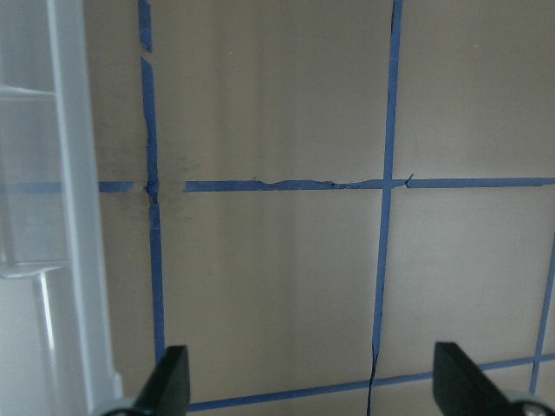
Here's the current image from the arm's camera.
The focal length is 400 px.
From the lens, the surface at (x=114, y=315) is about 38.8 cm away.
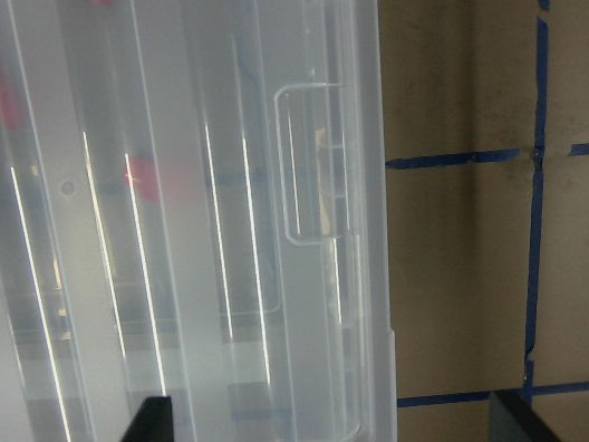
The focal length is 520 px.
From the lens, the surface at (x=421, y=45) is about 43.3 cm away.
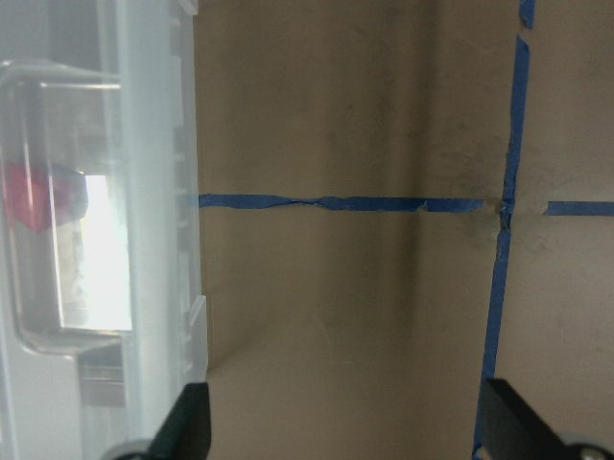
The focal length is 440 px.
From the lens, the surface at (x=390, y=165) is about 31.0 cm away.
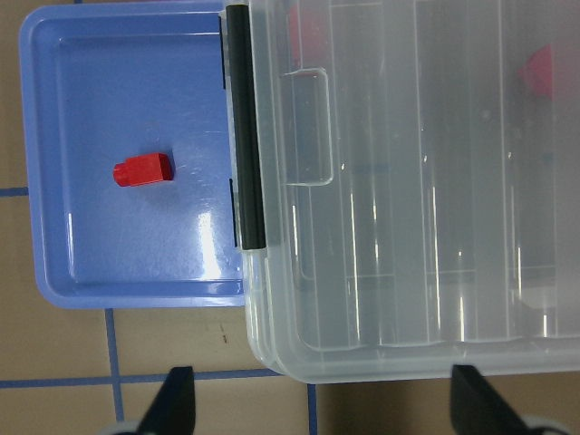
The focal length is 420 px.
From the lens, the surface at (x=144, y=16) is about 44.8 cm away.
